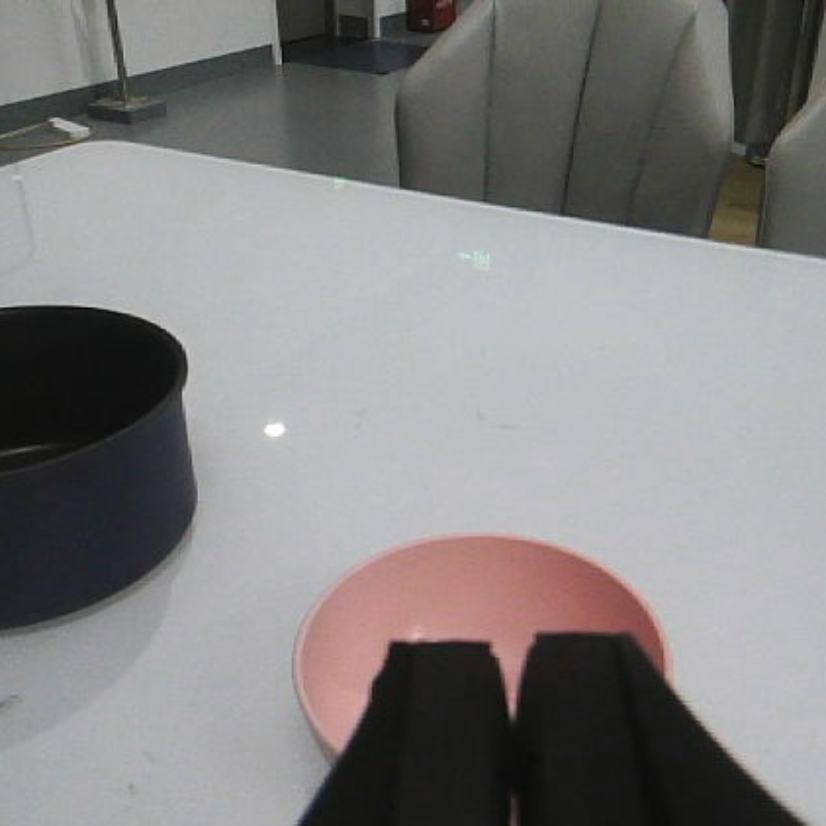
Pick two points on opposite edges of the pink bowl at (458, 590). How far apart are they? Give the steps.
Real span ≈ 13.4 cm
Edge pixels: (294, 669), (629, 585)
Span in pixels = √((629 - 294)² + (669 - 585)²) = 345 px
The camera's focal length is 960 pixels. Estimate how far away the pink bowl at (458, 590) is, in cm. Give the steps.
Distance = focal length × real span / span in pixels = 960 × 13.4 / 345 = 37.3 cm
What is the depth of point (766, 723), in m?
0.40
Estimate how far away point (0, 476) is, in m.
0.38
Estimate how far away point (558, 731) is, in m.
0.10
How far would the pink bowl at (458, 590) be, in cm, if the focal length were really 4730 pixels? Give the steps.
Distance = focal length × real span / span in pixels = 4730 × 13.4 / 345 = 183.7 cm
